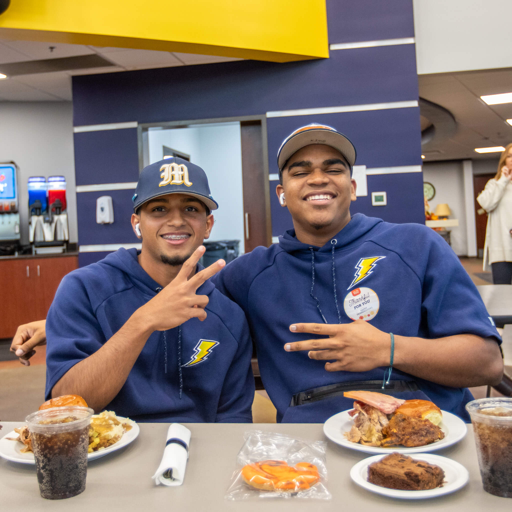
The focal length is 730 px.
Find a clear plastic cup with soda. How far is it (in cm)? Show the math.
Pixel: (61, 449)
Edge pixels: (60, 498), (61, 407)
Size in the image = √((61 − 60)² + (498 − 407)²) = 91 px
Actual size ≈ 13.0 cm
Depth = focal length × actual size / size in the image = 730 × 13.0 / 91 = 104.3 cm
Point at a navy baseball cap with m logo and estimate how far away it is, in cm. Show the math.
Pixel: (172, 182)
Edge pixels: (137, 182), (207, 182)
Size in the image = 207 − 137 = 70 px
Actual size ≈ 15.3 cm
Depth = focal length × actual size / size in the image = 730 × 15.3 / 70 = 159.6 cm
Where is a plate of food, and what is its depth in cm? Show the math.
Pixel: (393, 425)
Edge pixels: (325, 422), (467, 429)
Size in the image = √((467 − 325)² + (429 − 422)²) = 142 px
Actual size ≈ 22.7 cm
Depth = focal length × actual size / size in the image = 730 × 22.7 / 142 = 116.7 cm
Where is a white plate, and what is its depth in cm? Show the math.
Pixel: (347, 423)
Edge pixels: (323, 432), (465, 434)
Size in the image = √((465 − 323)² + (434 − 432)²) = 142 px
Actual size ≈ 22.9 cm
Depth = focal length × actual size / size in the image = 730 × 22.9 / 142 = 117.7 cm
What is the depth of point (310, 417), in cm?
148.8
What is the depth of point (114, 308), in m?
1.534
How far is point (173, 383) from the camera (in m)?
1.531
